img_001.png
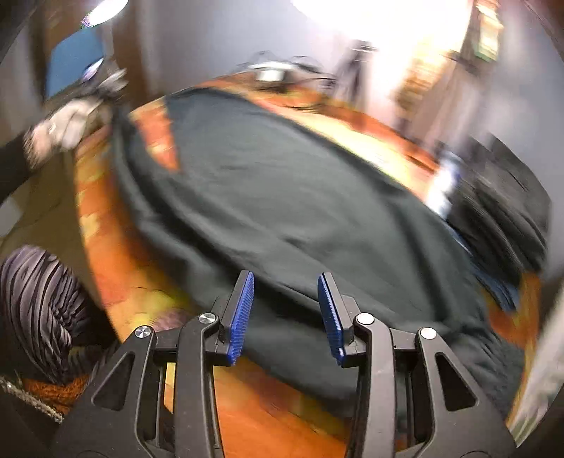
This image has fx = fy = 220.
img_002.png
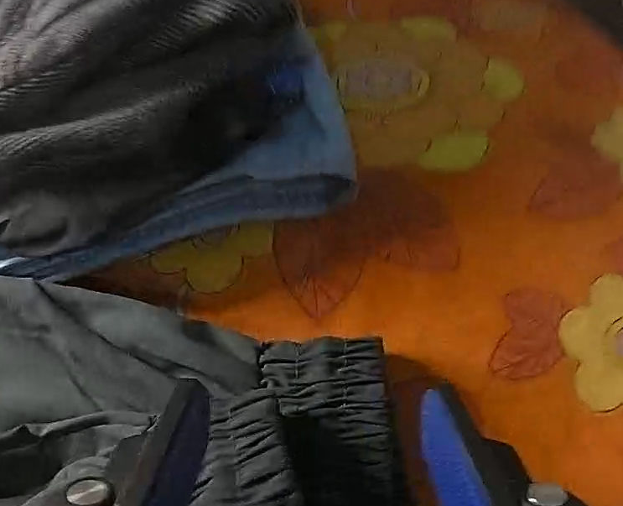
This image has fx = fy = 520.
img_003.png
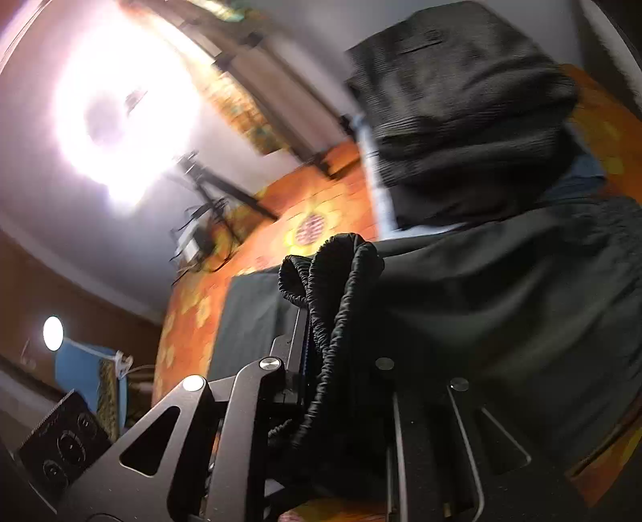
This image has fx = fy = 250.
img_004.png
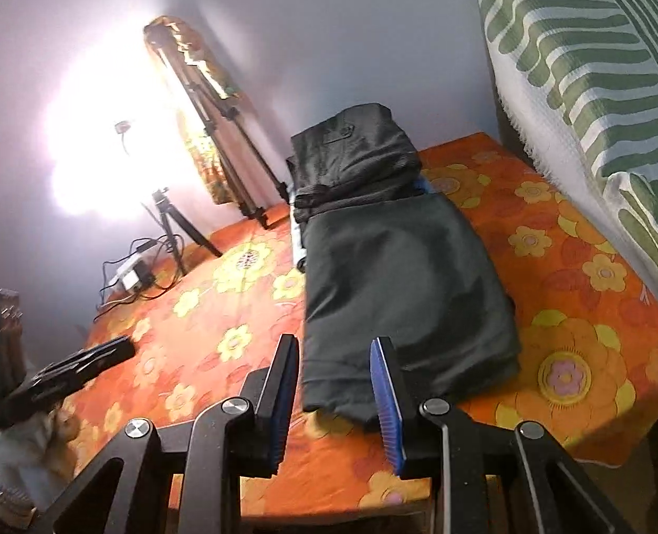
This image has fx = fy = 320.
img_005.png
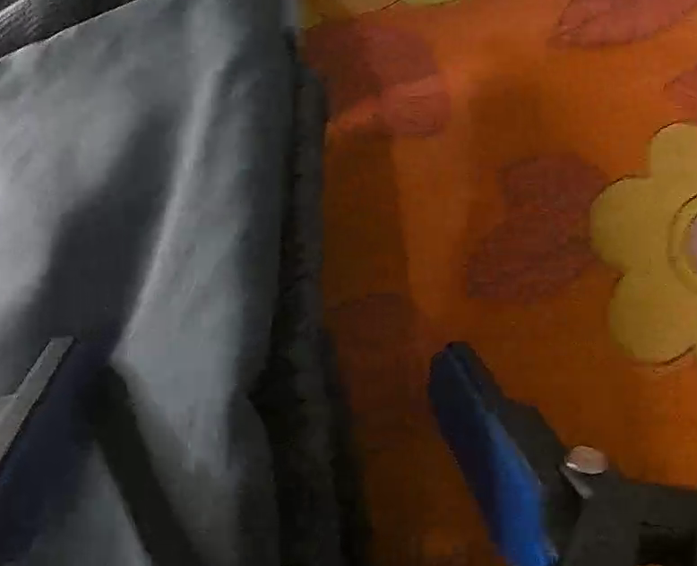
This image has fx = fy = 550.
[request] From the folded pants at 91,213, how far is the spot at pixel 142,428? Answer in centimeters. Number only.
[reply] 5.5
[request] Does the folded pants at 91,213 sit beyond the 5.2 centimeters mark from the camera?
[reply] yes
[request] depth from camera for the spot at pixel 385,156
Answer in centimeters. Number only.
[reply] 15.3
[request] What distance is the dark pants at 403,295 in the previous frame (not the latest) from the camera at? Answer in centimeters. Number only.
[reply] 34.9
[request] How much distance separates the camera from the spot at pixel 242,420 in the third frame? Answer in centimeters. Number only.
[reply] 5.2
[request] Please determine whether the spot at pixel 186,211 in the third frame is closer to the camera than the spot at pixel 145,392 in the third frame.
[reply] yes
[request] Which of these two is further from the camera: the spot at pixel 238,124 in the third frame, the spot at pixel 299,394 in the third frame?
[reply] spot at pixel 238,124 in the third frame
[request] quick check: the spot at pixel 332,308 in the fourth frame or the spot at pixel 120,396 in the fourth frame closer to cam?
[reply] spot at pixel 332,308 in the fourth frame
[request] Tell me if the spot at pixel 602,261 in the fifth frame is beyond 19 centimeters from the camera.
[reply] no
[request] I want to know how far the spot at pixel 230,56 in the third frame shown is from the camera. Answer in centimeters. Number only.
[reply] 24.0
